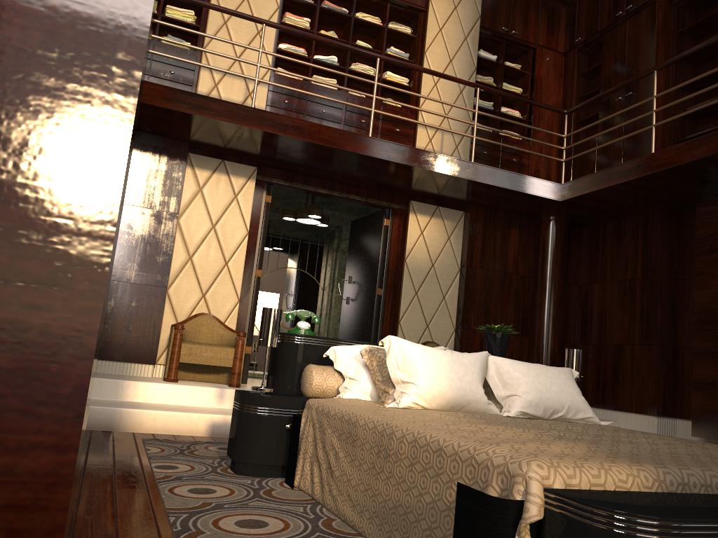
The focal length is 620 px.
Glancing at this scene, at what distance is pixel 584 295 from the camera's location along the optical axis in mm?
6344

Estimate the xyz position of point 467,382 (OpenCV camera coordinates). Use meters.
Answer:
(0.45, 0.47, 2.58)

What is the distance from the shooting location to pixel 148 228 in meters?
4.93

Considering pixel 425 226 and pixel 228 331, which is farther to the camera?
pixel 425 226

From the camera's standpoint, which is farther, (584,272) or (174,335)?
(584,272)

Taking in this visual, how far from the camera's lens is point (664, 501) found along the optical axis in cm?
128

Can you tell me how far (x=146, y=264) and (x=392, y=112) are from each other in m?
2.74

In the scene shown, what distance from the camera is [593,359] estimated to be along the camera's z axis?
240 inches

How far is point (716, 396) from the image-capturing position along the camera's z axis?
4.48 m

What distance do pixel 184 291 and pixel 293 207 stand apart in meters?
2.38

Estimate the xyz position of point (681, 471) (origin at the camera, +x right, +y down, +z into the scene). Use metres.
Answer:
(0.76, 0.48, 1.47)

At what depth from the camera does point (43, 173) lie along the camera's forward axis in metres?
0.60

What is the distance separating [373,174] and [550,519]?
4434 millimetres

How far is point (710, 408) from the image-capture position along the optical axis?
177 inches

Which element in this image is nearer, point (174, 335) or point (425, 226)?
point (174, 335)

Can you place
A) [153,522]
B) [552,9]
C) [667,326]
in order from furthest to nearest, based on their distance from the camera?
[552,9], [667,326], [153,522]

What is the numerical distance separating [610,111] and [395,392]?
15.5 ft

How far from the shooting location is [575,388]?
279cm

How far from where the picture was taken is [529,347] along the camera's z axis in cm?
595

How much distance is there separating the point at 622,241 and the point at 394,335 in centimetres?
238

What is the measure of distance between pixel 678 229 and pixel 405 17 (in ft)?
11.2

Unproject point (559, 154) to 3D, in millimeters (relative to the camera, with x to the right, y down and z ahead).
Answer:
(2187, -1248, 6770)

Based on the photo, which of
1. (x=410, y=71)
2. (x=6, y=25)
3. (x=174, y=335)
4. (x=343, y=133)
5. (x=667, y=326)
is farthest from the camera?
(x=410, y=71)
